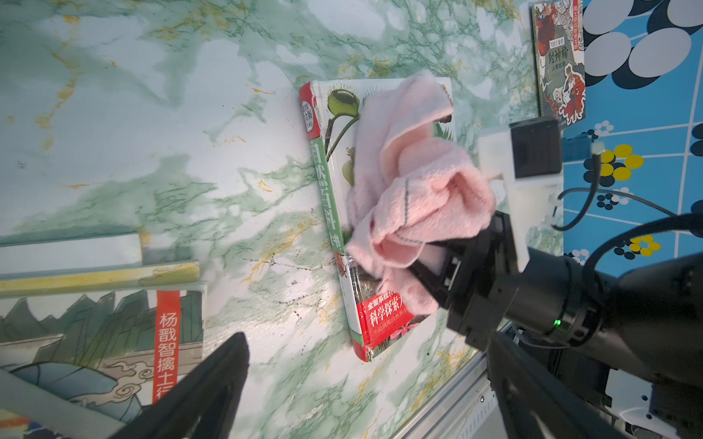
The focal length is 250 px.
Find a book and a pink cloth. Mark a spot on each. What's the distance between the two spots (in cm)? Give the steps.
Book: pixel (379, 317), depth ≈ 25.2 cm
Pink cloth: pixel (421, 195), depth ≈ 17.1 cm
Gap in the image plane ≈ 11.6 cm
Depth gap = 25.2 - 17.1 = 8.1 cm
Straight-line distance = √(gap in the image plane² + depth gap²) = √(11.6² + 8.1²) = 14.1 cm
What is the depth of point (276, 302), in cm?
21.7
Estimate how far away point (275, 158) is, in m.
0.21
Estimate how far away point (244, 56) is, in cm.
19.0
